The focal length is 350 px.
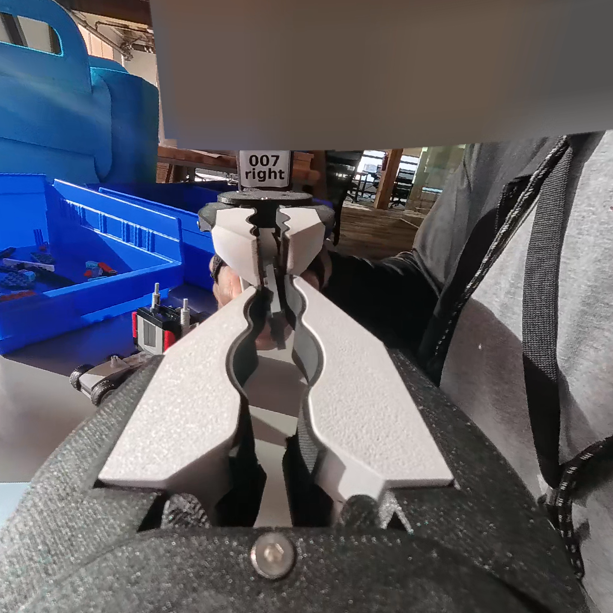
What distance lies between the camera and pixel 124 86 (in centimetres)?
51.6

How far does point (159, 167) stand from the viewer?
2.048 m

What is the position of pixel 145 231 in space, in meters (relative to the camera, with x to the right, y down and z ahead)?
(-0.203, -0.091, 0.413)

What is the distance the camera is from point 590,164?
0.779ft

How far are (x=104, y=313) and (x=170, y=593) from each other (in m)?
0.359

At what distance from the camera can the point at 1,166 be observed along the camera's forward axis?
0.506m

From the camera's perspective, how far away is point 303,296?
0.122m

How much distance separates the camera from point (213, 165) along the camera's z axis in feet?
5.282

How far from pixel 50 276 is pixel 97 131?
10.38 inches

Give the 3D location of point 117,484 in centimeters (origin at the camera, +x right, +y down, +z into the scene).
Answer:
(-3.5, 3.3, 5.9)

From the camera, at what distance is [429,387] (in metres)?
0.087

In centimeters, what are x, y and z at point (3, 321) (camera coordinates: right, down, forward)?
(-23.7, 1.3, 24.4)

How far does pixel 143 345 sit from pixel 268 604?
278 millimetres

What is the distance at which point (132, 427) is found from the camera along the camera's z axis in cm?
6.9

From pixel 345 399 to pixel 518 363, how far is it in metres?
0.237

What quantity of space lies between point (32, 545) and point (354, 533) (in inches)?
2.01

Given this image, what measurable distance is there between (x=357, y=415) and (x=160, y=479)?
4.3 cm

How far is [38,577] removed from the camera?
45 millimetres
